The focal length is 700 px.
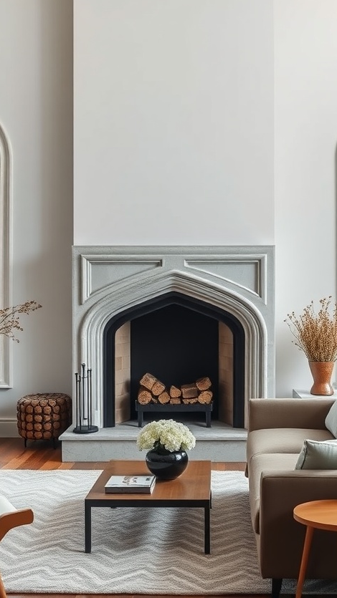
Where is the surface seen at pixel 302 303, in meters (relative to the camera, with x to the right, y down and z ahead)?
(1.20, 0.04, 6.28)

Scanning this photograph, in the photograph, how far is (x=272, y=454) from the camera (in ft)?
12.7

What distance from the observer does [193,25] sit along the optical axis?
5.81 m

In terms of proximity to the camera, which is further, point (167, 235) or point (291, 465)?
point (167, 235)

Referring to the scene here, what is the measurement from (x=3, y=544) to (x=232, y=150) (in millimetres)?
3532

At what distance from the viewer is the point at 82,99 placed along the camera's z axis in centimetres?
582

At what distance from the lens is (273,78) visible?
5762 mm

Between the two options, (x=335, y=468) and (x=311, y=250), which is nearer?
(x=335, y=468)

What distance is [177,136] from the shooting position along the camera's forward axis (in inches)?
229

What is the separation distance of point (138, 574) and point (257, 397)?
2.62 meters

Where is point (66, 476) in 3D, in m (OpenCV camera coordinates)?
(-0.73, 1.27, 5.06)

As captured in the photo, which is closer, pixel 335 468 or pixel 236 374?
pixel 335 468

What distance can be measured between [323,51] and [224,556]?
4551 millimetres

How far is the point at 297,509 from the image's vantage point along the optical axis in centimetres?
282

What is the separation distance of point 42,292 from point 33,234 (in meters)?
0.54

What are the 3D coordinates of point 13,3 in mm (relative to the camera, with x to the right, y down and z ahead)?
(-1416, -2694, 6345)

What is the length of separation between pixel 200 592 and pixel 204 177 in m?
3.52

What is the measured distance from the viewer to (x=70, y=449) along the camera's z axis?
18.2 feet

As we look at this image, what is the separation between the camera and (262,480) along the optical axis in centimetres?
298

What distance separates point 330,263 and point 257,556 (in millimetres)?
3322

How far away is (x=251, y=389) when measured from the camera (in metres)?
5.77
